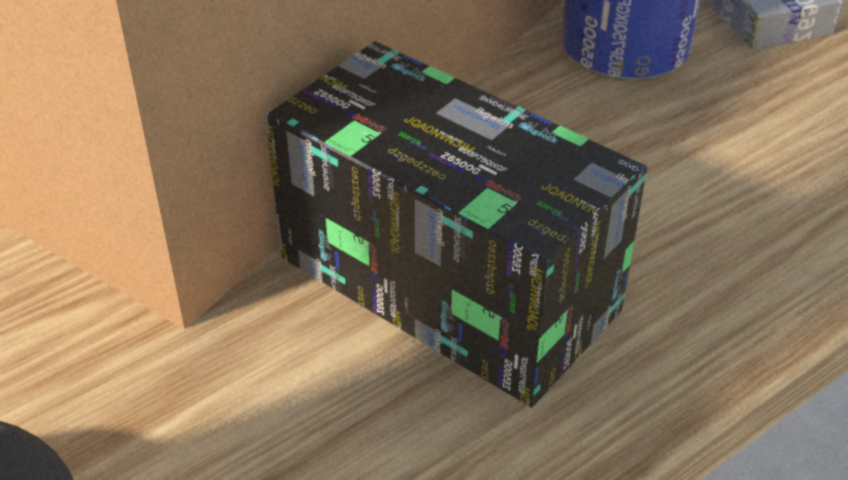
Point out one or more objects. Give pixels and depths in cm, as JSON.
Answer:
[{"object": "box", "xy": [455, 215], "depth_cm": 38.7}]

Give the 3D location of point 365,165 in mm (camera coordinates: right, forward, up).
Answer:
(-21, 405, 26)

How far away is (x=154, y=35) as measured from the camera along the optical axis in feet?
1.208

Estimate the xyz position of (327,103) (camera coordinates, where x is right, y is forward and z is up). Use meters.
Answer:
(-0.036, 0.431, 0.051)

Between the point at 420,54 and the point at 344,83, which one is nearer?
the point at 344,83

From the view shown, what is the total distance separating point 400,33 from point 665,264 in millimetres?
150

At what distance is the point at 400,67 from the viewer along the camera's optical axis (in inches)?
17.64

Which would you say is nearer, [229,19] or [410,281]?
[229,19]

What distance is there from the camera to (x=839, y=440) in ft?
5.081

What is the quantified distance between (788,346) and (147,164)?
9.88 inches

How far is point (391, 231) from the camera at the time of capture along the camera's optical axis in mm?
416

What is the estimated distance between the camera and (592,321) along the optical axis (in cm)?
43.3

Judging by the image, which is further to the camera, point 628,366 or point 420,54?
point 420,54

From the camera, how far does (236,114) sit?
42.2 centimetres

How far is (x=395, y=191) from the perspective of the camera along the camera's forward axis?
1.315 feet

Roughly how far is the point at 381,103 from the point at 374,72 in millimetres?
20

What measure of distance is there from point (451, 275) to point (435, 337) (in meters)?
0.038

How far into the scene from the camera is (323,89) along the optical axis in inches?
17.21
